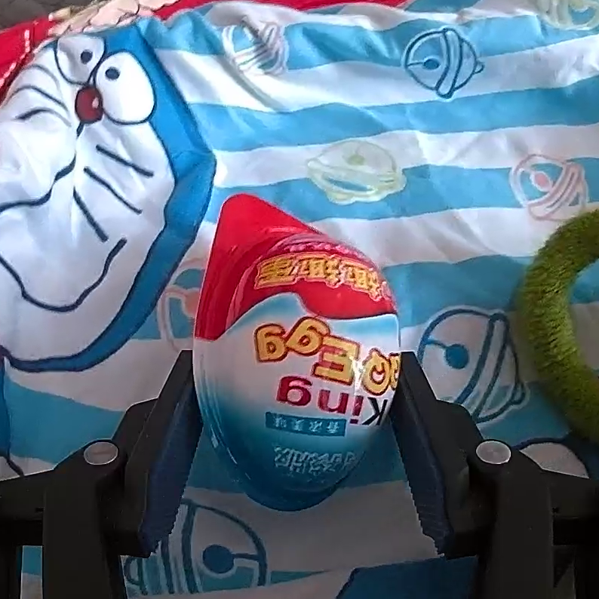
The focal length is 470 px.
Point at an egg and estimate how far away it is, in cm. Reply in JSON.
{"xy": [296, 326], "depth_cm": 9.1}
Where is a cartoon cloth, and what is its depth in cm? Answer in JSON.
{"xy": [443, 128], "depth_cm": 19.0}
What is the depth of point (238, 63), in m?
0.190
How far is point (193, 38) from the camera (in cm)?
18.5
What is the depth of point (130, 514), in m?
0.062
